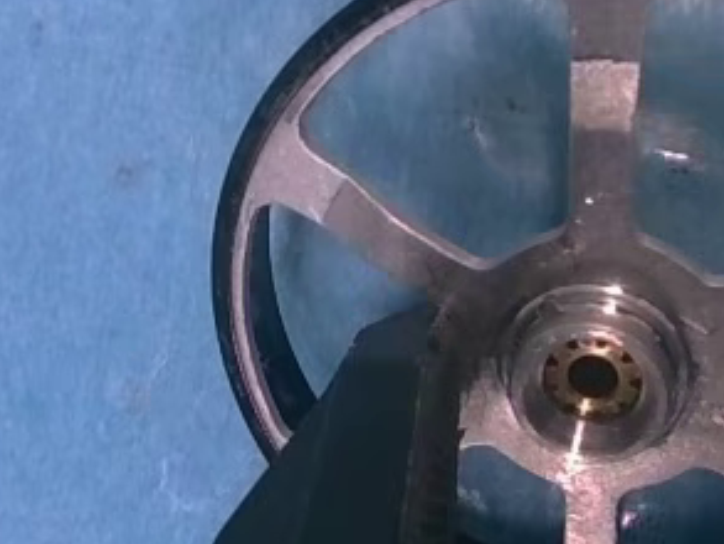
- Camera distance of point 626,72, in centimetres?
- The depth of point 626,72 is 9.4 centimetres.
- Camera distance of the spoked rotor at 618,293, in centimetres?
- The depth of the spoked rotor at 618,293 is 9.5 centimetres.
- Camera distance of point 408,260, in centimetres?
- The depth of point 408,260 is 10.4 centimetres.
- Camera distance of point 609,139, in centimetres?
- The depth of point 609,139 is 9.5 centimetres.
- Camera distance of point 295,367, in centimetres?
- The depth of point 295,367 is 13.6 centimetres.
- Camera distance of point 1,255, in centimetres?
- The depth of point 1,255 is 14.7 centimetres.
